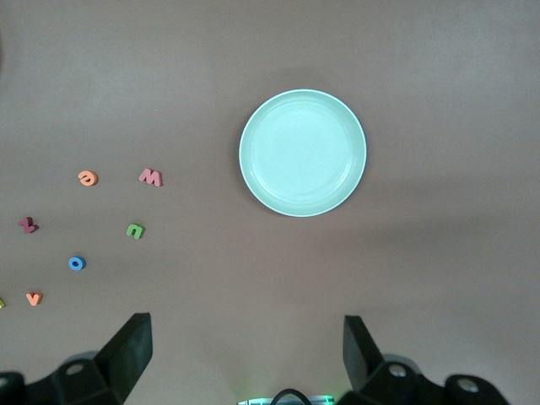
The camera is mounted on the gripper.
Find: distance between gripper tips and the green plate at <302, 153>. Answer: Estimated at 39.8 centimeters.
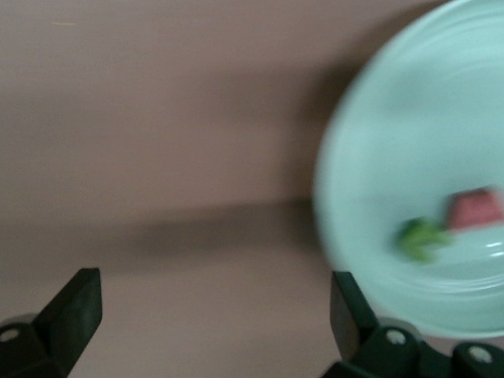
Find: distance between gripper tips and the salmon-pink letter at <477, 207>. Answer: Estimated at 16.3 centimeters.
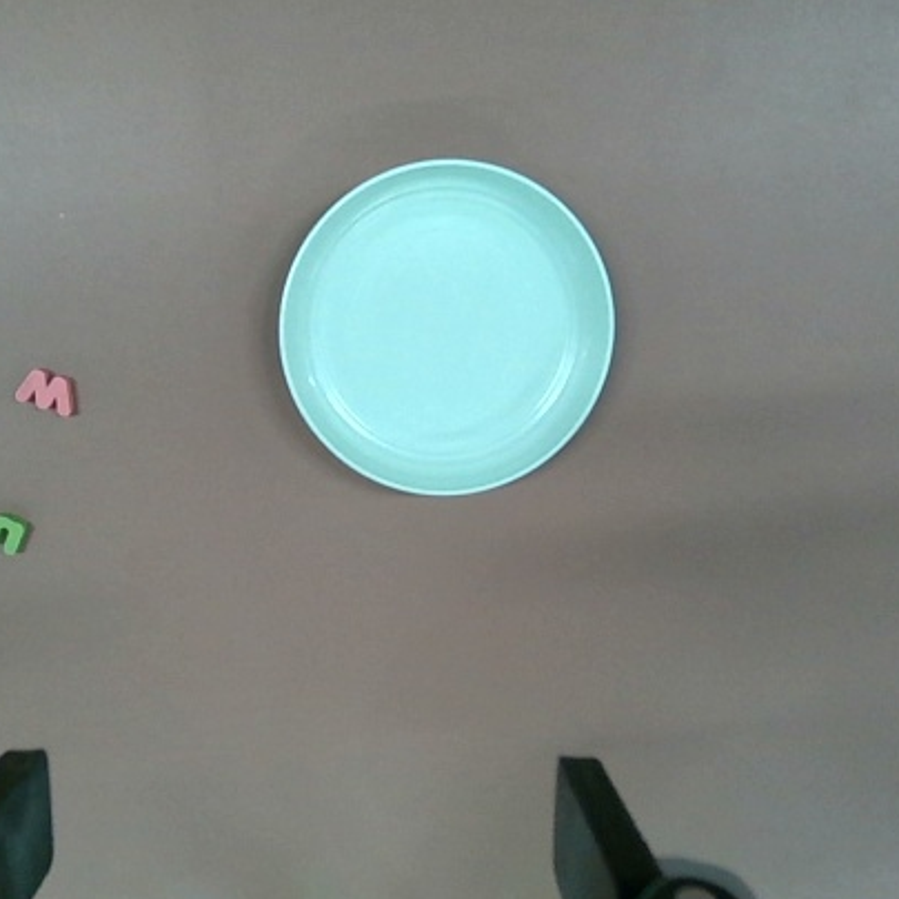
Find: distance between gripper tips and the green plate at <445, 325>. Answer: Estimated at 39.8 centimeters.
